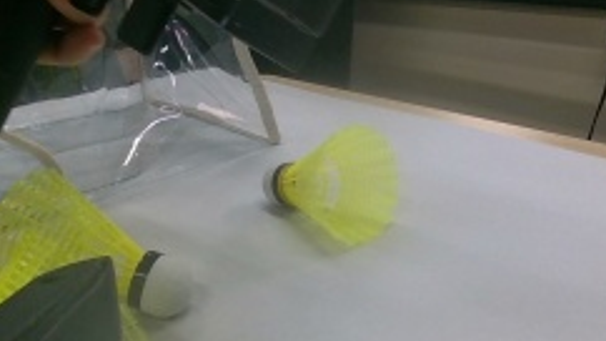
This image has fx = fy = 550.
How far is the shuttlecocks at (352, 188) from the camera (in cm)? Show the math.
Actual size: about 6.1 cm
Edges: (314, 150), (390, 226)
Apparent size = sqrt((390 - 314)^2 + (226 - 150)^2) = 107 px
Depth = focal length * actual size / apparent size = 550 * 6.1 / 107 = 31.4 cm
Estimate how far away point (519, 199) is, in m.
0.35
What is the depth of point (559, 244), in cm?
29.8
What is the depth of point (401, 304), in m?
0.25
